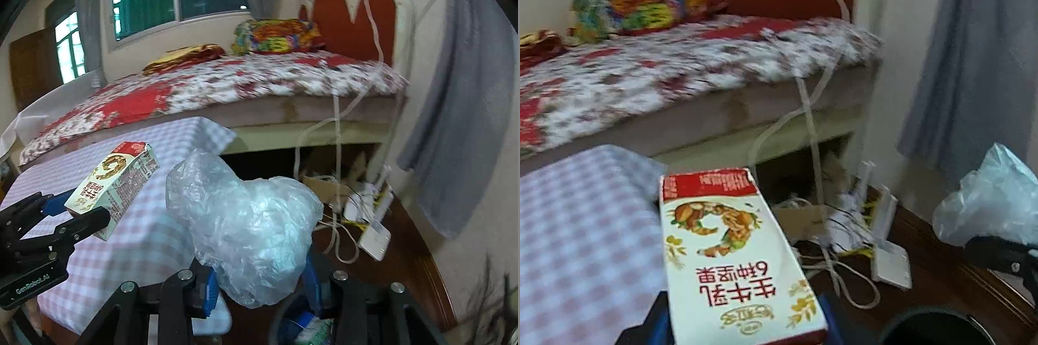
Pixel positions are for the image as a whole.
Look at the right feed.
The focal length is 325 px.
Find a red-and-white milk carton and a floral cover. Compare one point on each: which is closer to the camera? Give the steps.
Red-and-white milk carton: pixel (735, 268), depth ≈ 11.6 cm
Floral cover: pixel (568, 105), depth ≈ 44.0 cm
Compare the depths: 11.6 < 44.0
Closer to the camera: red-and-white milk carton
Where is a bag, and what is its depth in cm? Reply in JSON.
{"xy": [1003, 200], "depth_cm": 13.8}
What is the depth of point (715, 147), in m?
0.644
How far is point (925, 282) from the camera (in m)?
0.773
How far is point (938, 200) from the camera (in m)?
0.792
